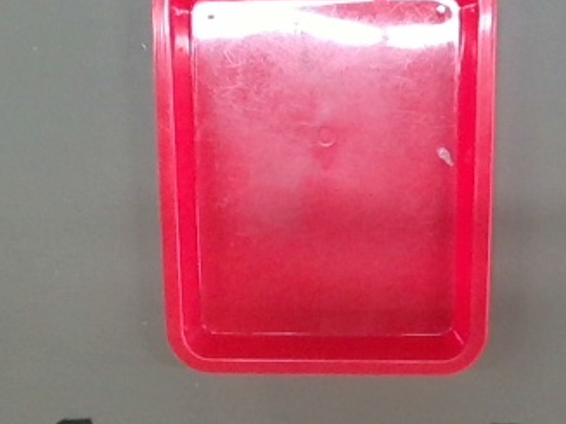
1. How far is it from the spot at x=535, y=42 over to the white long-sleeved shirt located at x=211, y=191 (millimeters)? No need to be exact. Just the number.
white long-sleeved shirt not found
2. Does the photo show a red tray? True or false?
true
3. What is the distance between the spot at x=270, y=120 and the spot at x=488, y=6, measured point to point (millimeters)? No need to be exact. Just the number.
194
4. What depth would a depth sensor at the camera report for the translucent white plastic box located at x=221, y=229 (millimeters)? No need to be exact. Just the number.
not found
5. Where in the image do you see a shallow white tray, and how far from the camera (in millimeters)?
shallow white tray not visible
